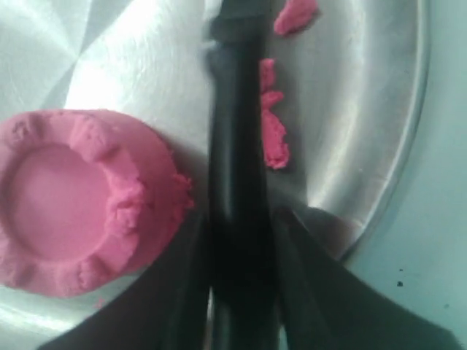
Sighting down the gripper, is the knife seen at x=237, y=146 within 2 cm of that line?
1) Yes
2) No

2

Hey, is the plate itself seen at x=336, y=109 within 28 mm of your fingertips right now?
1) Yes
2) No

2

